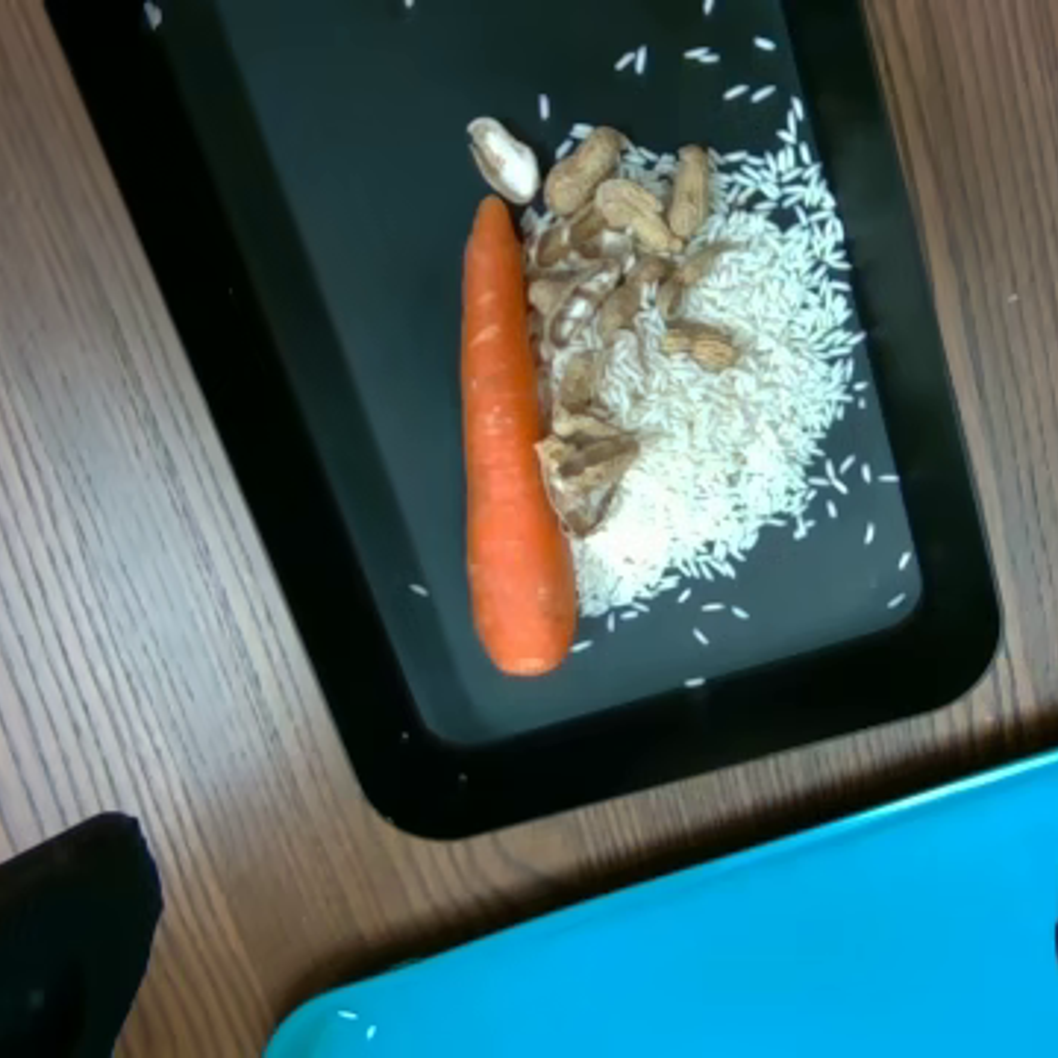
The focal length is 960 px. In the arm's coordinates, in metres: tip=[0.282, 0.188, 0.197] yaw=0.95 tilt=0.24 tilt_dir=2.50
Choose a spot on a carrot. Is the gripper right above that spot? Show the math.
Carrot: pixel (512, 533)
Spot straight below the gripper: (607, 514)
Gap right in the image ~ -0.027 m
Gap up in the image ~ -0.006 m
Image right, in the arm's axes = (cos(yaw), sin(yaw)) = (cos(0.95), sin(0.95)) = (0.582, 0.813)
Image up, in the arm's axes = (-sin(yaw), cos(yaw)) = (-0.813, 0.582)
Move = gap right * image right + gap up * image up = -0.027 * (0.582, 0.813) + (-0.006) * (-0.813, 0.582) = (-0.011, -0.025) m
New position = tip + move = (0.282, 0.188) + (-0.011, -0.025) = (0.271, 0.163) m
Distance to move = sqrt((-0.011)**2 + (-0.025)**2) = 0.027 m
Lined up (within 0.02 m)? 0.027 >= 0.02, so no
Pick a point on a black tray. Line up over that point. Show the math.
Black tray: pixel (277, 107)
Spot straight below the gripper: (607, 514)
Gap right in the image ~ -0.094 m
Gap up in the image ~ 0.111 m
Image right, in the arm's axes = (cos(yaw), sin(yaw)) = (cos(0.95), sin(0.95)) = (0.582, 0.813)
Image up, in the arm's axes = (-sin(yaw), cos(yaw)) = (-0.813, 0.582)
Move = gap right * image right + gap up * image up = -0.094 * (0.582, 0.813) + 0.111 * (-0.813, 0.582) = (-0.145, -0.012) m
New position = tip + move = (0.282, 0.188) + (-0.145, -0.012) = (0.137, 0.176) m
Distance to move = sqrt((-0.145)**2 + (-0.012)**2) = 0.145 m
Already lined up (within 0.02 m)? 0.145 >= 0.02, so no
